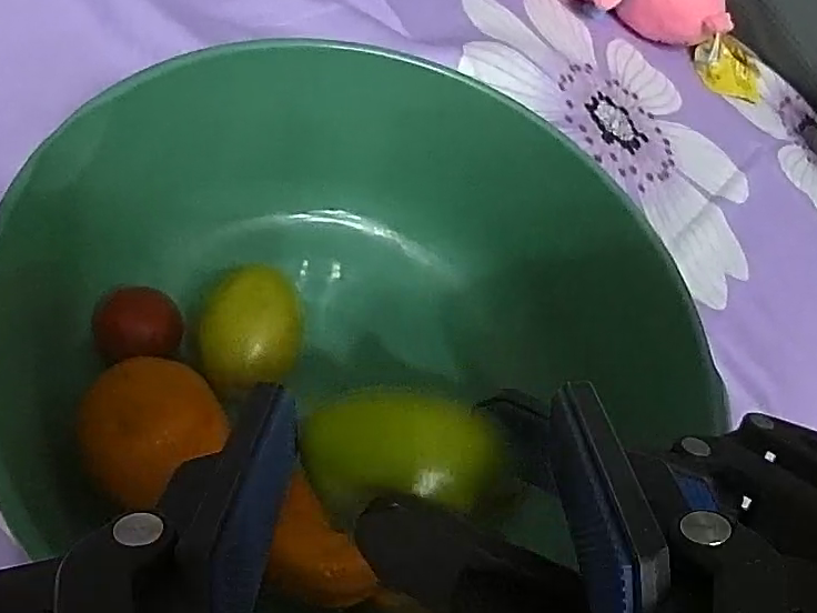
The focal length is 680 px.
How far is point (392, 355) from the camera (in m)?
0.25
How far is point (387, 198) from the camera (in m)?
0.26
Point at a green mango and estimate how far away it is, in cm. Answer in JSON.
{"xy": [404, 446], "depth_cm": 10.7}
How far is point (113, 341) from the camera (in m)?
0.19
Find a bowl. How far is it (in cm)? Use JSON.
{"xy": [326, 58], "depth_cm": 22.3}
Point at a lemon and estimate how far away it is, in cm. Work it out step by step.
Location: (249, 324)
Opposite edges: (194, 350), (301, 309)
Apparent size = √((301 − 194)² + (350 − 309)²) = 115 px
Real size ≈ 3.7 cm
Distance = focal length × real size ÷ apparent size = 680 × 3.7 ÷ 115 = 21.9 cm
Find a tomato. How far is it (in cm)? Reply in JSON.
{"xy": [138, 324], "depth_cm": 19.7}
